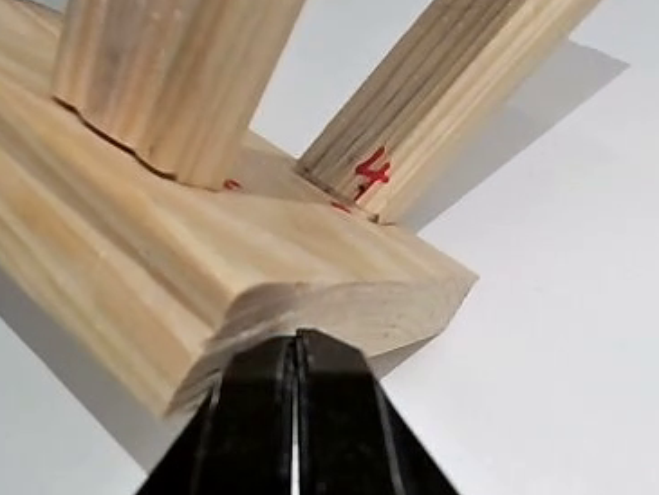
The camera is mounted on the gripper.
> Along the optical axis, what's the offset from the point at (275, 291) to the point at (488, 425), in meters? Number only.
0.081
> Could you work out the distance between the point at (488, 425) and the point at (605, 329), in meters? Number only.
0.058
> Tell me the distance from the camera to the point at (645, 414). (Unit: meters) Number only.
0.176
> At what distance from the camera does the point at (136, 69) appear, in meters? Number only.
0.105
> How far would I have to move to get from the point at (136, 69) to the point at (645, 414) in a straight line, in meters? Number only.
0.177
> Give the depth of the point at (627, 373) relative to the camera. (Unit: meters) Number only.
0.186
